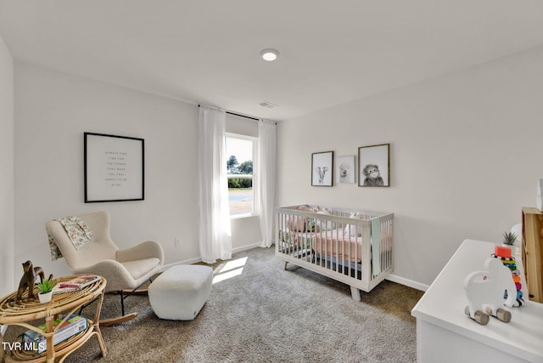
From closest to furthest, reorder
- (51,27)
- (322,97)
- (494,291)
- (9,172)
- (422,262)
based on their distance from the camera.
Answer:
(494,291)
(51,27)
(9,172)
(422,262)
(322,97)

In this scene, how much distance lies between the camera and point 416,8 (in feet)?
4.89

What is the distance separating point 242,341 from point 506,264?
5.63ft

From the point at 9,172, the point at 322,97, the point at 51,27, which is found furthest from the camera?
the point at 322,97

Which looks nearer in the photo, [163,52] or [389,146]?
[163,52]

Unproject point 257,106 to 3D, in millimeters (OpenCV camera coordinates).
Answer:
(-209, -1113, 3441)

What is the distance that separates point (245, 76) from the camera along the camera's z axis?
243 centimetres

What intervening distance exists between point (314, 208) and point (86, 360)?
293 centimetres

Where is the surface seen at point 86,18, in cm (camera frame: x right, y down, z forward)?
(-127, -112, 159)

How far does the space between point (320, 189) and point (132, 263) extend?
263cm

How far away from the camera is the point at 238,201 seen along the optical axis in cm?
407

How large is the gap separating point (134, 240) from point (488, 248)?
3444mm

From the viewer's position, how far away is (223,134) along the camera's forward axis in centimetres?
355

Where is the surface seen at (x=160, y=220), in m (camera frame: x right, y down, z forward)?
(-1.48, 0.52, 3.08)

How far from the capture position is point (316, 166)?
367cm

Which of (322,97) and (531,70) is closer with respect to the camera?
(531,70)

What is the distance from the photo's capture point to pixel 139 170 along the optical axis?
9.47ft

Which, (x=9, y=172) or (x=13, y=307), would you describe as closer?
(x=13, y=307)

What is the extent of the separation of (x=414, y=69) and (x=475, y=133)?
86 centimetres

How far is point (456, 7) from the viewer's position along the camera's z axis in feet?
4.86

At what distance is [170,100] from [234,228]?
2177 millimetres

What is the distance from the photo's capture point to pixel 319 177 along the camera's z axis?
362 cm

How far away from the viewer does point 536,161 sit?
1943 millimetres
